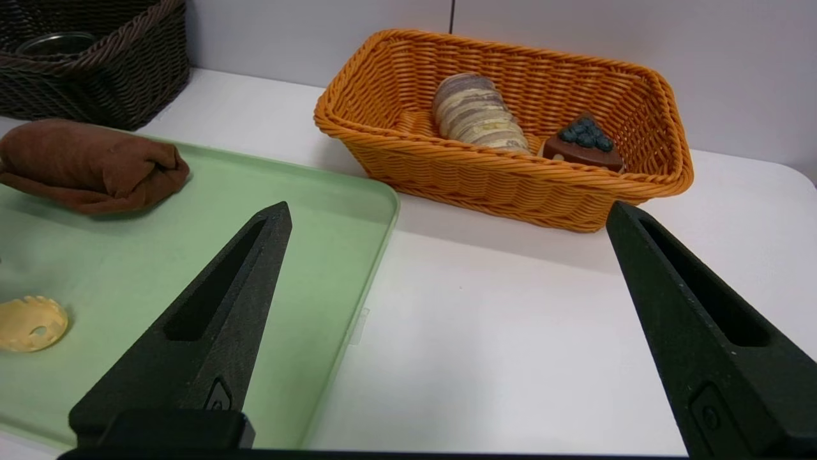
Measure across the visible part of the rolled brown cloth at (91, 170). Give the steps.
True size ≈ 7.6 cm
Endpoints: (81, 212), (102, 127)
Size in the image = √((102 − 81)² + (212 − 127)²) = 88 px
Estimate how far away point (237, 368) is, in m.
0.082
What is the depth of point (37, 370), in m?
0.273
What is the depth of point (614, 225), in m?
0.112
